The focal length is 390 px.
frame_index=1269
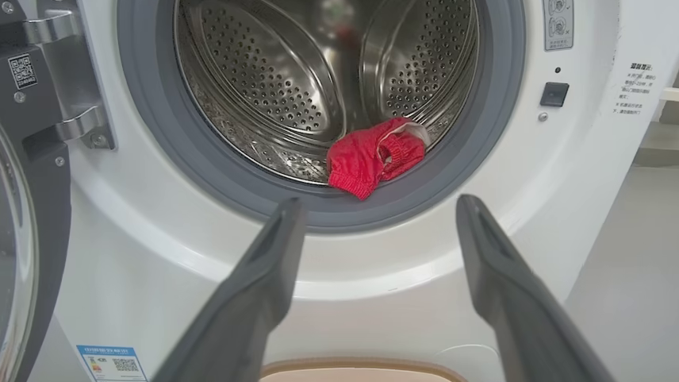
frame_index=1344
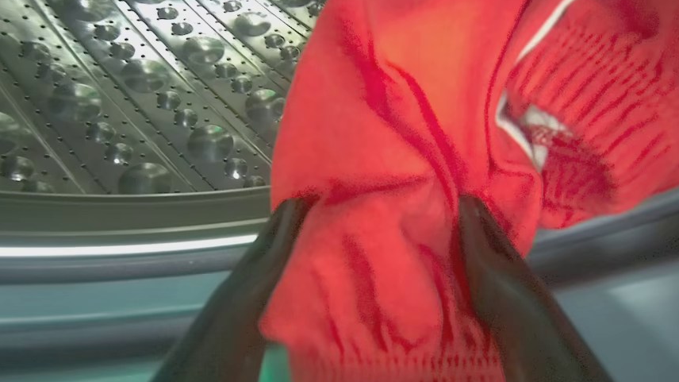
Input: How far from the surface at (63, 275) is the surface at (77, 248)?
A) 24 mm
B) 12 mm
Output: B
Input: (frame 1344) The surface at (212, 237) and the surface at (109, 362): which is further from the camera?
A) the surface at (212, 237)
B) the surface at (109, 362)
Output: A
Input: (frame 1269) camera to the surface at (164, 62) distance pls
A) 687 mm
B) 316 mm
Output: B
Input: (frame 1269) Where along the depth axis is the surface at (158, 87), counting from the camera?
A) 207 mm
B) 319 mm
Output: B
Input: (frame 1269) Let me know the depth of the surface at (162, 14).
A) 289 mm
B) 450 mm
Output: A
